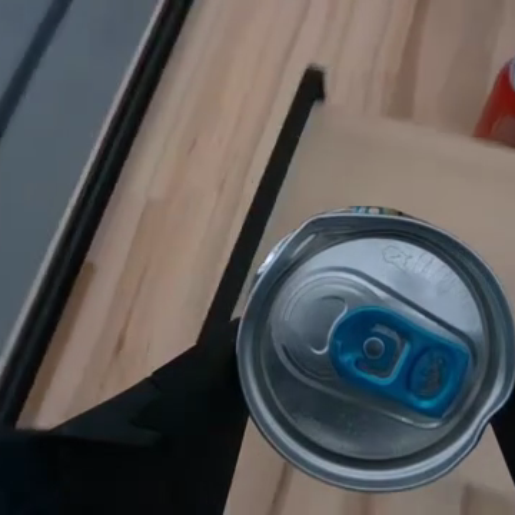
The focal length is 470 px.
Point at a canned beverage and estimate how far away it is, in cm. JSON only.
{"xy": [376, 342], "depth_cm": 8.6}
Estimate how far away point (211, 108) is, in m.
0.460
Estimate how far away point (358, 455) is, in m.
0.085
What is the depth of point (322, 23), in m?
0.483
